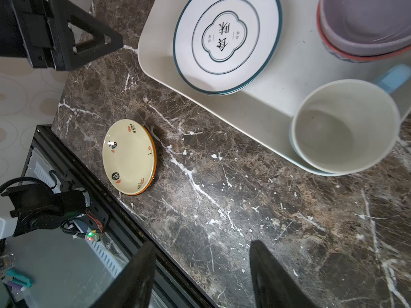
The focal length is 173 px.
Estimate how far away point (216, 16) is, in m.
0.300
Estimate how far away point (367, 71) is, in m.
0.233
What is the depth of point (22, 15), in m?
0.162
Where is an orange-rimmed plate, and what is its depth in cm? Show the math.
Position in the image: (154, 152)
Edges: (129, 119), (129, 195)
Apparent span = 195 - 119 = 76 px
Physical span ~ 15.3 cm
Distance = focal length * physical span / apparent span = 173 * 15.3 / 76 = 34.8 cm
